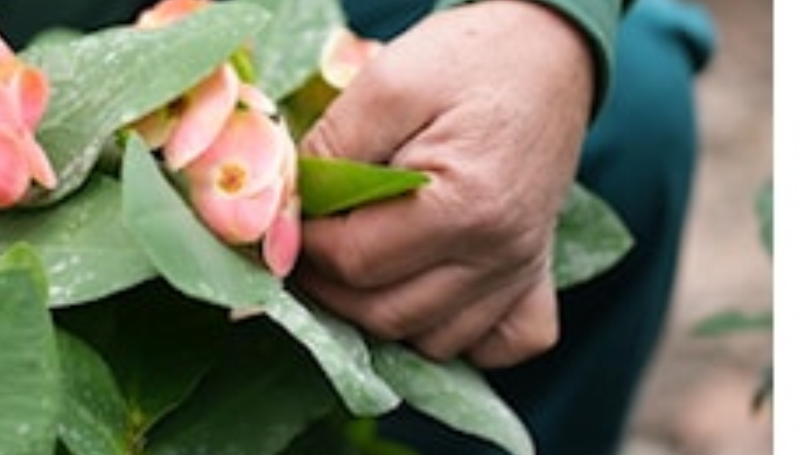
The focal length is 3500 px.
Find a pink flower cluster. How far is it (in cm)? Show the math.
Location: (229, 152)
Opposite edges: (159, 1), (285, 274)
Apparent size = √((285 − 159)² + (274 − 1)²) = 301 px
Real size ≈ 9.0 cm
Depth = focal length × real size ÷ apparent size = 3500 × 9.0 ÷ 301 = 104.7 cm
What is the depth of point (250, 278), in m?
1.033
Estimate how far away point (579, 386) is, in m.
1.493
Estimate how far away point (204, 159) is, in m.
1.042
